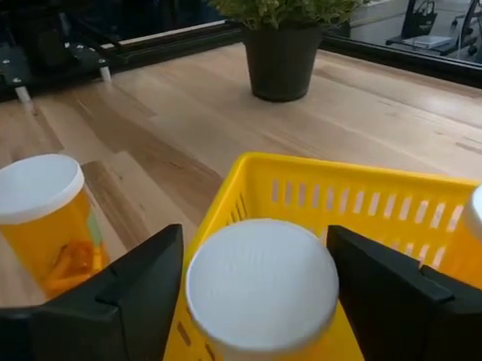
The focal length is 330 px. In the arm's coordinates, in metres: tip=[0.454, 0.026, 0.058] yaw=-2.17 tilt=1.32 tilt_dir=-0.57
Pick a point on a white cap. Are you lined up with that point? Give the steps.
White cap: pixel (261, 286)
Going straight down, the gripper lands at: (260, 236)
Gap right in the picture ~ 0.000 m
Gap up in the picture ~ -0.021 m
Picture right, in the arm's axes = (cos(yaw), sin(yaw)) = (cos(-2.17), sin(-2.17)) = (-0.564, -0.826)
Picture up, in the arm's axes = (-sin(yaw), cos(yaw)) = (0.826, -0.564)
Move = gap right * picture right + gap up * picture up = 0.000 * (-0.564, -0.826) + (-0.021) * (0.826, -0.564) = (-0.017, 0.012) m
Target = tip + move = (0.454, 0.026) + (-0.017, 0.012) = (0.437, 0.038) m
Distance to move = sqrt((-0.017)**2 + 0.012**2) = 0.021 m
Lined up (within 0.02 m)? 0.021 >= 0.02, so no
